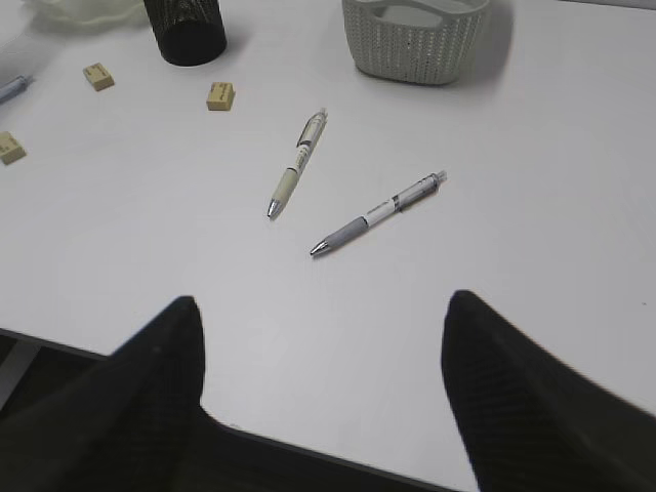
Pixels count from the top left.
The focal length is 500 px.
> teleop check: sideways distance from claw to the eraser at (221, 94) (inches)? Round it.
Roughly 4 inches to the left.
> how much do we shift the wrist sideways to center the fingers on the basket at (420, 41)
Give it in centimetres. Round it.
10 centimetres to the right.
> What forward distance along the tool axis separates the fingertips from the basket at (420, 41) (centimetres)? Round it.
Still 40 centimetres.
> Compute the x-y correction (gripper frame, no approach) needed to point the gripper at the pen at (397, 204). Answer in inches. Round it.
Move the gripper 3 inches to the right and 3 inches down.
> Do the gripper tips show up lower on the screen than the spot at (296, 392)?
No.
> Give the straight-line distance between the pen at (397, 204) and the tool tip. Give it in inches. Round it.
12 inches from the fingertips.
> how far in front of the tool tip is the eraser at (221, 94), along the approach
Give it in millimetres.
The eraser at (221, 94): 425 millimetres.
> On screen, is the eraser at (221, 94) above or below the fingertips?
The eraser at (221, 94) appears above the fingertips in the image.
